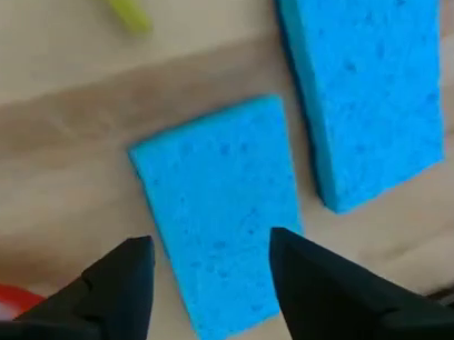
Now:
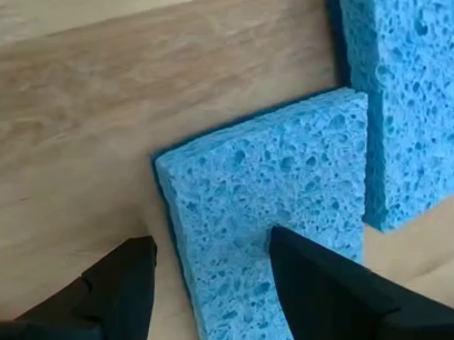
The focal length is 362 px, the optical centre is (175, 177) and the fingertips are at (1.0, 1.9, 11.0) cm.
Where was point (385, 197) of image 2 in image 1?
[332, 184]
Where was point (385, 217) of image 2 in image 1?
[338, 202]
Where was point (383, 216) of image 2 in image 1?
[336, 201]
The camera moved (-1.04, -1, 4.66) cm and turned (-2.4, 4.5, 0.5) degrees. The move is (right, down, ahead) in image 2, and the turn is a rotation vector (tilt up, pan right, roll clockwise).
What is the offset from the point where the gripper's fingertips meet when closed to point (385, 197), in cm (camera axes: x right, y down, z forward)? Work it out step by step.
Same point in image 1: (332, 184)
Lens distortion: small
Corrected for the turn = (332, 184) rotated by (2.4, -4.5, -0.5) degrees = (299, 168)
Disparity in x = 299 - 385 = -86 px
Pixels from centre = 299 - 175 = 124 px
Depth = (focal length * move right - pixels from centre * move ahead) / disparity = (362 * (-1.04) - 124 * 4.66) / (-86) = (-376.48 - 577.84) / (-86) = -954.32 / (-86) = 11.1 cm
Right of the camera = (x - centre x) * depth / focal length = (385 - 175) * 11.1 / 362 = 6.4 cm
Down from the camera = (y - centre y) * depth / focal length = (197 - 177) * 11.1 / 362 = 0.6 cm
Offset = (right, down, depth) - fingertips = (6.4, 0.6, 11.1) - (1.0, 1.9, 11.0) = (5.4, -1.3, 0.1) cm
Between the fingers? no
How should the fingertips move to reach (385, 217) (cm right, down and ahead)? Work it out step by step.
Same point in image 1: (338, 202)
Lens distortion: small
Corrected for the turn = (338, 202) rotated by (2.4, -4.5, -0.5) degrees = (305, 185)
Disparity in x = 305 - 385 = -80 px
Pixels from centre = 305 - 175 = 130 px
Depth = (focal length * move right - pixels from centre * move ahead) / disparity = (362 * (-1.04) - 130 * 4.66) / (-80) = (-376.48 - 605.8) / (-80) = -982.28 / (-80) = 12.3 cm
Right of the camera = (x - centre x) * depth / focal length = (385 - 175) * 12.3 / 362 = 7.1 cm
Down from the camera = (y - centre y) * depth / focal length = (217 - 177) * 12.3 / 362 = 1.4 cm
Offset = (right, down, depth) - fingertips = (7.1, 1.4, 12.3) - (1.0, 1.9, 11.0) = (6.1, -0.5, 1.3) cm
Between the fingers? no
